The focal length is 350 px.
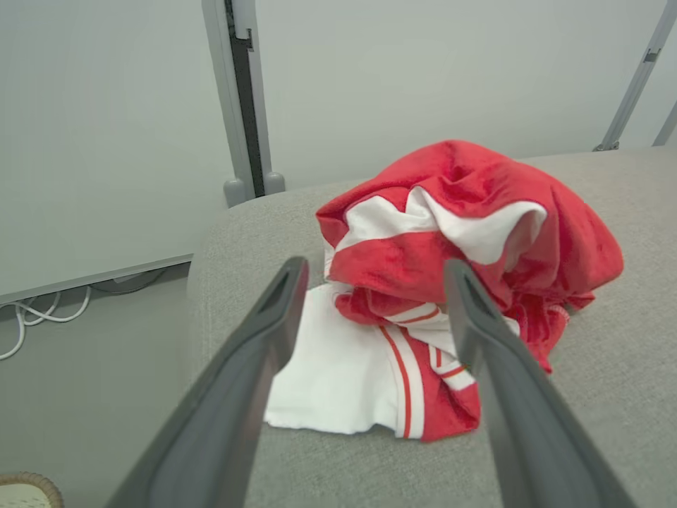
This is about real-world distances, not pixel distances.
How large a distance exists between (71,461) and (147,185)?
460 millimetres

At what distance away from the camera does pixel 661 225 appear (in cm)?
36.2

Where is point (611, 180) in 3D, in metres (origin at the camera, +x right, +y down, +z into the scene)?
(0.398, -0.107, 0.452)

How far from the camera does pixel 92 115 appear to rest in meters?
0.566

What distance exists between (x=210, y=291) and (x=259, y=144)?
0.428m

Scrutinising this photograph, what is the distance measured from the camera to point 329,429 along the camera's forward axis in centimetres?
21.2

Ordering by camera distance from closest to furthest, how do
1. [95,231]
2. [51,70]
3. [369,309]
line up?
[369,309] < [51,70] < [95,231]

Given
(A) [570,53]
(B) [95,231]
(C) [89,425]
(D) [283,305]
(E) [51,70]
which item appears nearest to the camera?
(D) [283,305]

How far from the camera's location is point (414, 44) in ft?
2.111

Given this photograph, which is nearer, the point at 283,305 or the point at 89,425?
the point at 283,305

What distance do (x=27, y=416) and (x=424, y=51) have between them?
95.7cm

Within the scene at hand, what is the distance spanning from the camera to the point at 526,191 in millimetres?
155

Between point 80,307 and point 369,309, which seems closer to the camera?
point 369,309

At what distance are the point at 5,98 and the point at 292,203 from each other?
458 millimetres

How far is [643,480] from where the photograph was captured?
180 millimetres

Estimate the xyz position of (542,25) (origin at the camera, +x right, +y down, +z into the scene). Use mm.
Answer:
(444, -502, 686)

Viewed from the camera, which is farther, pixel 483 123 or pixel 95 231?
pixel 483 123

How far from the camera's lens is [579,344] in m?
0.246

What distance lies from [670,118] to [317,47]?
994 mm

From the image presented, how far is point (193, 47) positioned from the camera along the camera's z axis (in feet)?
1.817

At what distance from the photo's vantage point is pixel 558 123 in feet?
2.904

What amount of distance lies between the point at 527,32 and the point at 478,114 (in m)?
0.193

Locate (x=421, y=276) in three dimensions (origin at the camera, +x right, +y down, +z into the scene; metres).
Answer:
(0.046, 0.013, 0.189)
